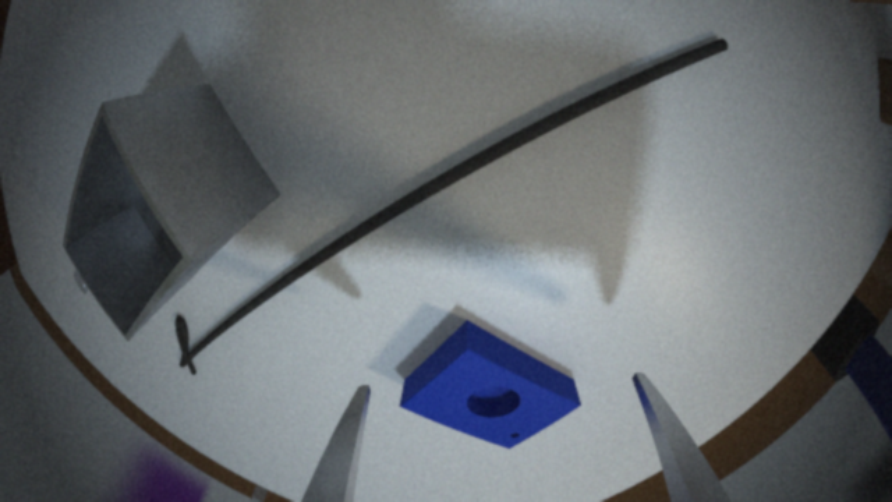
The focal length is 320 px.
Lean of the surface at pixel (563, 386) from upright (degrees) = 0
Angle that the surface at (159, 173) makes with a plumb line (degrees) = 0
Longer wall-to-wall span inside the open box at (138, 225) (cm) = 8.2
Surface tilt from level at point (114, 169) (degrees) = 90
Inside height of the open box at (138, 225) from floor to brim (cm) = 4.7
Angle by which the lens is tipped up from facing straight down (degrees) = 28
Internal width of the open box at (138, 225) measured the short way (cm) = 4.9
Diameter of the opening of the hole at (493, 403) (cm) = 2.4
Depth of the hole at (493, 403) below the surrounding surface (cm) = 0.9
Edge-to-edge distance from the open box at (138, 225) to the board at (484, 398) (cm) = 8.8
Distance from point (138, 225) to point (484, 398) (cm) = 19.5
